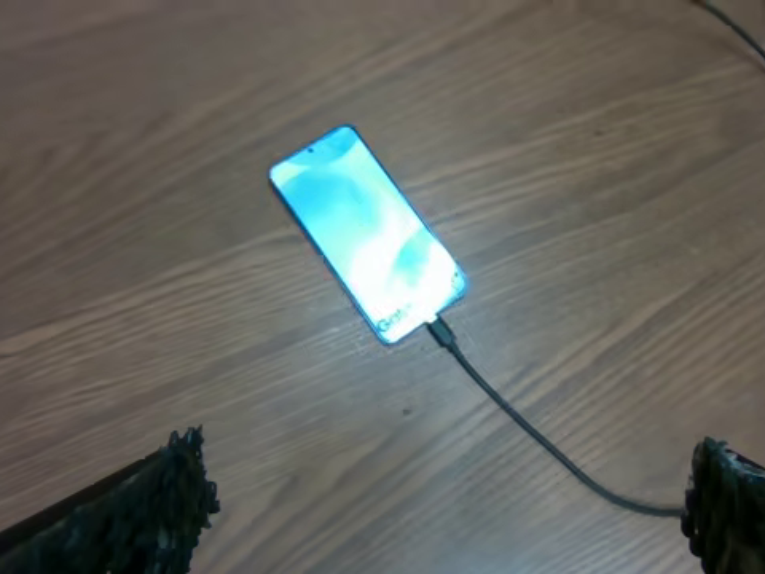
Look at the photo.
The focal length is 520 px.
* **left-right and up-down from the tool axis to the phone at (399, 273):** 0.038 m left, 0.083 m down
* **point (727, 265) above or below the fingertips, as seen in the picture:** above
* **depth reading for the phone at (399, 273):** 0.373 m
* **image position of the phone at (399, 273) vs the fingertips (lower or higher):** higher
